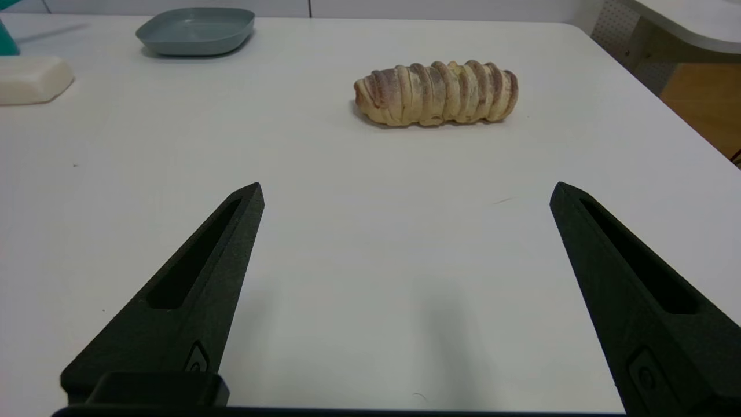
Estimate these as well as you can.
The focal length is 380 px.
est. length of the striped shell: 14.5 cm
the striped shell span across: 5.7 cm
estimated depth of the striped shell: 32.6 cm
